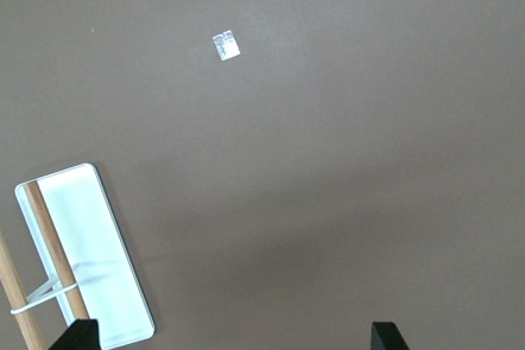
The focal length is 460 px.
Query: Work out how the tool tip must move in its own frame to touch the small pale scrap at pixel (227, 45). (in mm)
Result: 37 to the left / 161 up / 405 forward
